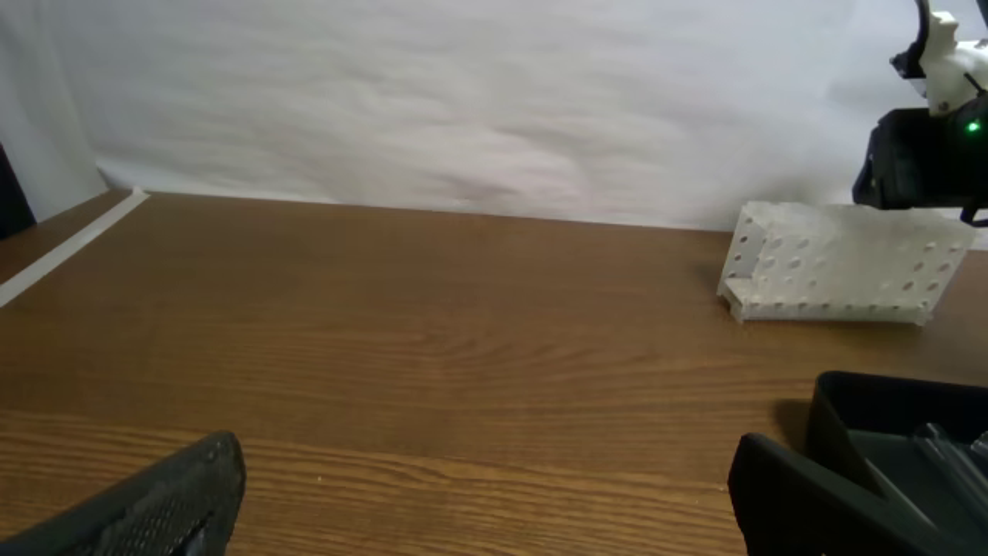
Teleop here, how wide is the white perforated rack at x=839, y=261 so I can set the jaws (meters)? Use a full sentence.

Edge to edge, the white perforated rack at x=839, y=261 spans 0.100 meters.

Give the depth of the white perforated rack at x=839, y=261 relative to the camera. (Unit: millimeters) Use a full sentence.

From where the picture was taken, the white perforated rack at x=839, y=261 is about 421 millimeters away.

